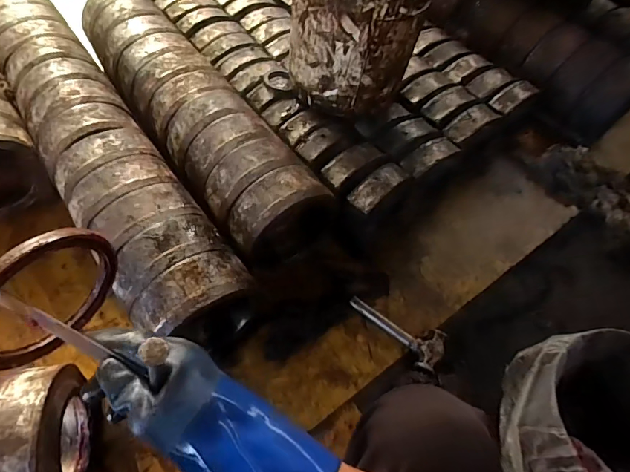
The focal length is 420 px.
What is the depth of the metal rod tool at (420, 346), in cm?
92.0
